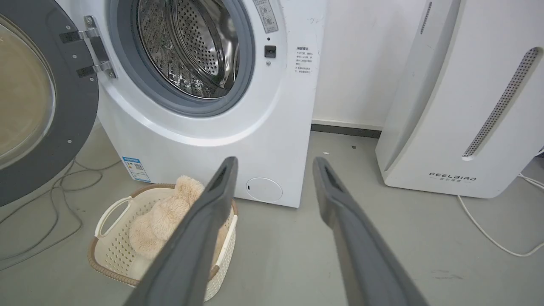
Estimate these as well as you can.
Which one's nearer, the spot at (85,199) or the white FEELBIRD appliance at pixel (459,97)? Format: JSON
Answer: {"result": "white FEELBIRD appliance at pixel (459,97)"}
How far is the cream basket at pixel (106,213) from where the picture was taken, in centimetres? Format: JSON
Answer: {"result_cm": 46.9}
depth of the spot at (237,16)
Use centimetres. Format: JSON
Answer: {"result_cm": 38.1}
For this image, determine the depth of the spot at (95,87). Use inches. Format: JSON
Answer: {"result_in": 19.0}
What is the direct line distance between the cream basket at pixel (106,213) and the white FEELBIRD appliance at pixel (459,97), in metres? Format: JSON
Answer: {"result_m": 0.890}
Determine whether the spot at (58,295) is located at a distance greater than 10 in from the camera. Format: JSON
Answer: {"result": true}
